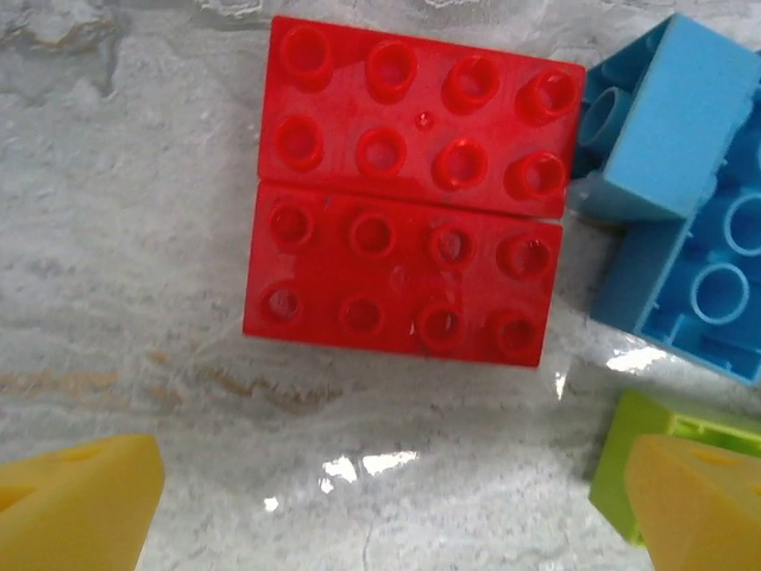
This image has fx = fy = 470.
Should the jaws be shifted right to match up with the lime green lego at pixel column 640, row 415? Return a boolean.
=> true
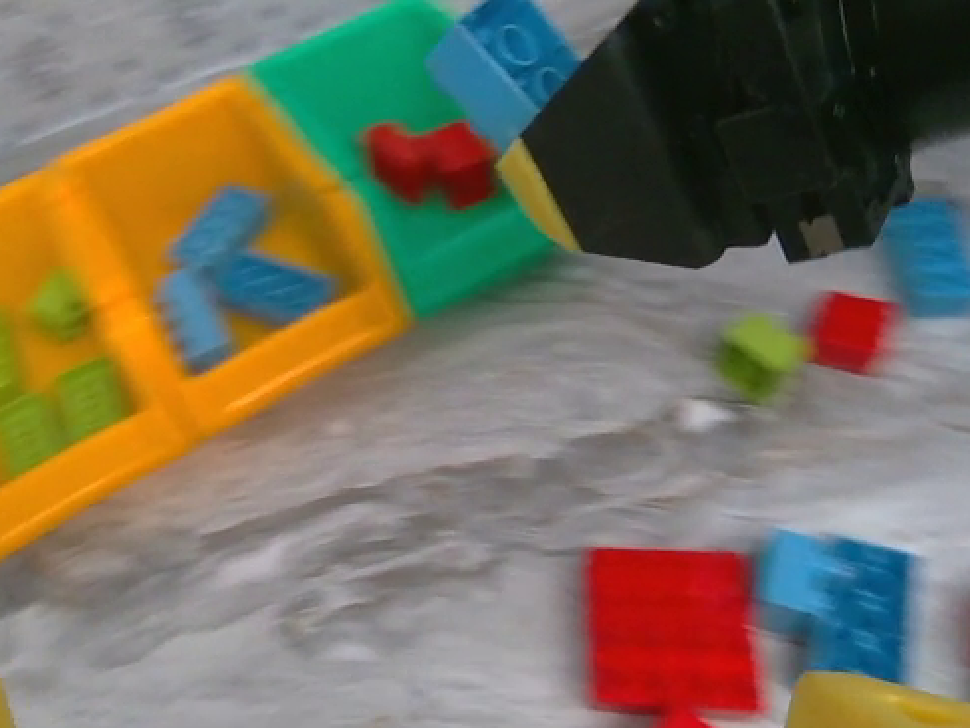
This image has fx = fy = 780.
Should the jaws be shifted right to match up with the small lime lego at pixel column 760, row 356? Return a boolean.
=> true
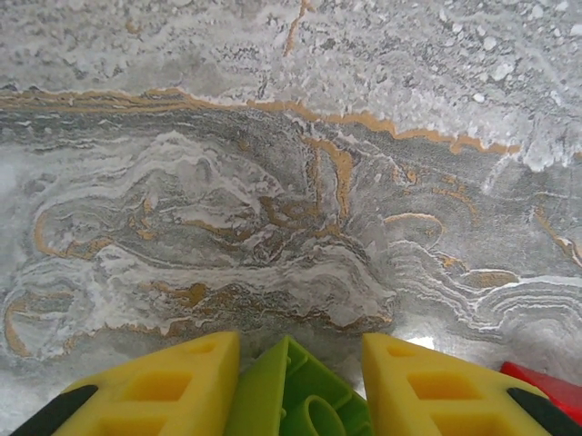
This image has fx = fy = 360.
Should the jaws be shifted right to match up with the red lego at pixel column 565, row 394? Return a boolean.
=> true
